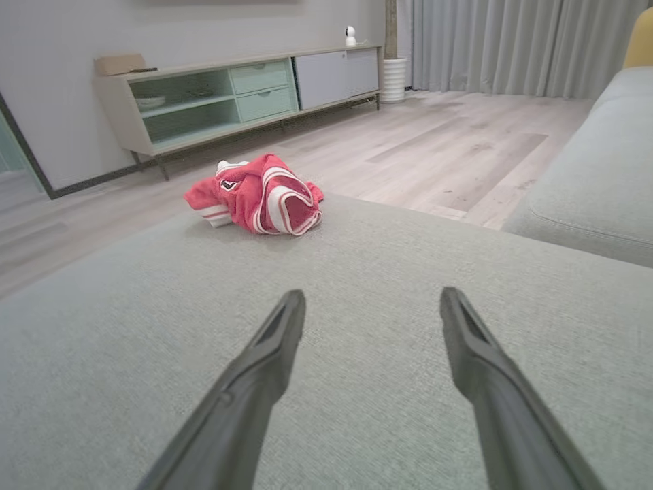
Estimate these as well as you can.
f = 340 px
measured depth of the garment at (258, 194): 423 mm
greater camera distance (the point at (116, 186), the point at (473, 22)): The point at (473, 22)
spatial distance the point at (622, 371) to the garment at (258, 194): 386 mm
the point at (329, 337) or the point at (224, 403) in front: The point at (224, 403)
